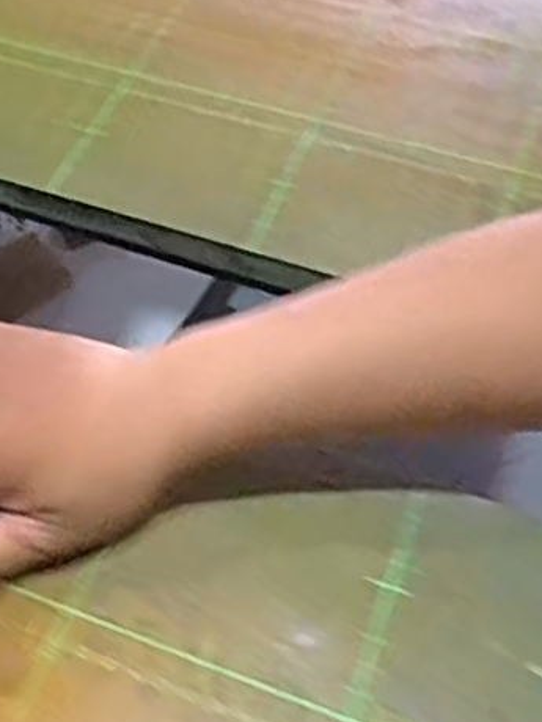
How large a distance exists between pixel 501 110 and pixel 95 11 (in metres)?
0.232

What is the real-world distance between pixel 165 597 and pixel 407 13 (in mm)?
377

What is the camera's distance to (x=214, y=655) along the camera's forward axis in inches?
13.30

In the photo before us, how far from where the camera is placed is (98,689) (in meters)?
0.327

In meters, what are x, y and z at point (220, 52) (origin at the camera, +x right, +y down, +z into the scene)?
(-0.028, -0.168, 0.545)

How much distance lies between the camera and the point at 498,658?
347mm

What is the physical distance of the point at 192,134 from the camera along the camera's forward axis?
0.504m

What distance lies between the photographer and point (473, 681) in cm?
34.1

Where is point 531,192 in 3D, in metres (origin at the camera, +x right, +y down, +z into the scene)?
(0.123, -0.081, 0.493)

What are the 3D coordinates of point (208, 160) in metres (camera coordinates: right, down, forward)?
(-0.032, -0.099, 0.491)

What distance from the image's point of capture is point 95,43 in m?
0.546

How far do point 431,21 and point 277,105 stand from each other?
117mm

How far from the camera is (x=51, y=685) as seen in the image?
32.7 cm

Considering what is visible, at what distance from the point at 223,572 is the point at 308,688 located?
0.050m

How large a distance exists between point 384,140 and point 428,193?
0.042 m

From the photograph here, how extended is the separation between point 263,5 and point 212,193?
157 mm

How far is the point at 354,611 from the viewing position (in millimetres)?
352

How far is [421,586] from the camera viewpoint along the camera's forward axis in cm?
35.9
